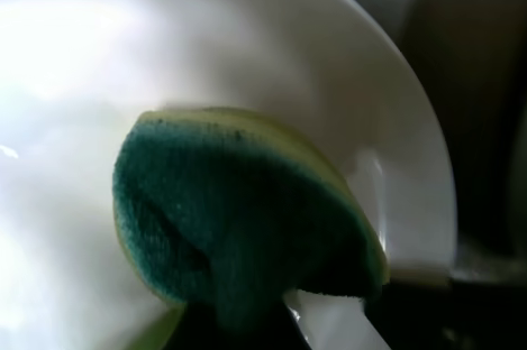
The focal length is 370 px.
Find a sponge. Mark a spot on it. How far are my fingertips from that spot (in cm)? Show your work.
Where the fingertips would meet: at (235, 293), depth: about 9.5 cm
Sponge: at (238, 220), depth: about 8.8 cm
Forward = object depth - fingertip depth = 8.8 - 9.5 = -0.7 cm
Right of the fingertips: about 0.1 cm
Down from the fingertips: about -2.0 cm
Straight-line distance = sqrt(forward^2 + right^2 + down^2) = sqrt((-0.7)^2 + 0.1^2 + (-2.0)^2) = 2.1 cm
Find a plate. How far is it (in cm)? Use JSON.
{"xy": [12, 130], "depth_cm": 8.2}
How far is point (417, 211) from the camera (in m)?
0.123
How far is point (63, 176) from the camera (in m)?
0.090
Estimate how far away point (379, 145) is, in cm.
11.2
